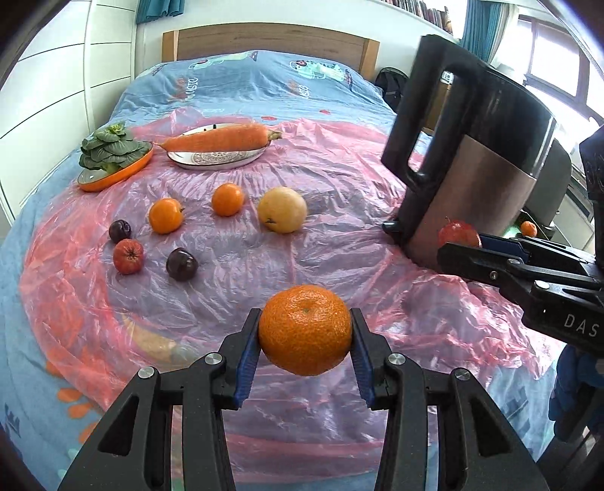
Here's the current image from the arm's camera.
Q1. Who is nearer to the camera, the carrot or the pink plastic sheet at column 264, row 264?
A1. pink plastic sheet

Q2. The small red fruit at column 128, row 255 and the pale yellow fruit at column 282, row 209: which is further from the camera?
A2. pale yellow fruit

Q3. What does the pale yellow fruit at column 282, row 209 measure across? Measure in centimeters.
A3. 5.1

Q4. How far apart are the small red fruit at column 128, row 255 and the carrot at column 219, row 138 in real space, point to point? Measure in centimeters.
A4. 25.4

